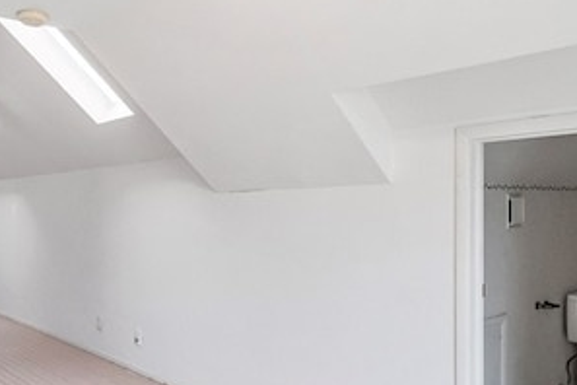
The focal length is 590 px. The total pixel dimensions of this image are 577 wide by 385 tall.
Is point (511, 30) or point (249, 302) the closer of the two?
point (511, 30)

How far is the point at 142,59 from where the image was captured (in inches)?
118

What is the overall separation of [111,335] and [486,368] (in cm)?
299

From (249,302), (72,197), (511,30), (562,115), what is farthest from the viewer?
(72,197)

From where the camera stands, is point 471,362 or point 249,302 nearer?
point 471,362

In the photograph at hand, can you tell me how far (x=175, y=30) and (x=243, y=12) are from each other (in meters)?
0.42

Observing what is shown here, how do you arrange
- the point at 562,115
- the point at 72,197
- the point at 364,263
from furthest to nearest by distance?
the point at 72,197 > the point at 364,263 > the point at 562,115

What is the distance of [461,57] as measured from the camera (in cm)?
227

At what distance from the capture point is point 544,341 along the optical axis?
4.54 metres

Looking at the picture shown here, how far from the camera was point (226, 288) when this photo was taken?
13.1 ft

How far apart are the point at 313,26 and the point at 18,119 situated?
379 centimetres

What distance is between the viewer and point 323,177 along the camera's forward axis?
3325mm

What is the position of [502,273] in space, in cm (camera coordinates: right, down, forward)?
(131, 50, 403)

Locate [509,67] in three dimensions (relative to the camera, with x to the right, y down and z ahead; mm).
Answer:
(846, -497, 2467)

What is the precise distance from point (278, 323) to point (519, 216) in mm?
1719

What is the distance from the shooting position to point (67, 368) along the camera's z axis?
483cm

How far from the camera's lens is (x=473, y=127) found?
9.32 feet

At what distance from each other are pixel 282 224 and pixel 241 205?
0.38 metres

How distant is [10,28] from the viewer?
386 cm

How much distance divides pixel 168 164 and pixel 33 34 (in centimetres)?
136

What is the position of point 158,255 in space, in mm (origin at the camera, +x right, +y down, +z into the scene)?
(-1042, 497, 4557)

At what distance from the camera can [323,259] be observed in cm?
342

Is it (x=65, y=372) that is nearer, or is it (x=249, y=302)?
(x=249, y=302)
